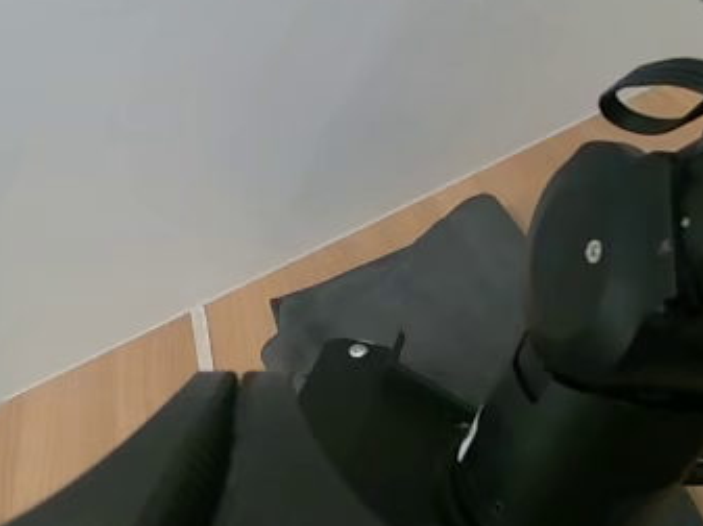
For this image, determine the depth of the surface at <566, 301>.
Looking through the camera, the surface at <566, 301> is about 19.9 centimeters away.
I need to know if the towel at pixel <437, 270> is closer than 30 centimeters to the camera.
no
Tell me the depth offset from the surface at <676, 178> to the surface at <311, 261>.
Taking the surface at <676, 178> as the reference, the surface at <311, 261> is farther away by 43.5 centimeters.
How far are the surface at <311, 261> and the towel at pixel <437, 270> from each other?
From the surface at <311, 261> to the towel at pixel <437, 270> it is 10.5 centimeters.
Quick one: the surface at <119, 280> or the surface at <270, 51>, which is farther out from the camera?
When the surface at <270, 51> and the surface at <119, 280> are compared by camera distance, the farther is the surface at <119, 280>.
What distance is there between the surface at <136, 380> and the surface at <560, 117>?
The estimated distance from the surface at <560, 117> to the surface at <136, 380> is 36.7 centimeters.
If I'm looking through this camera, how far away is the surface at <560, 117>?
The depth of the surface at <560, 117> is 59.2 centimeters.
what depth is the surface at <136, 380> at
From the look of it, the surface at <136, 380> is 60.9 centimeters from the camera.
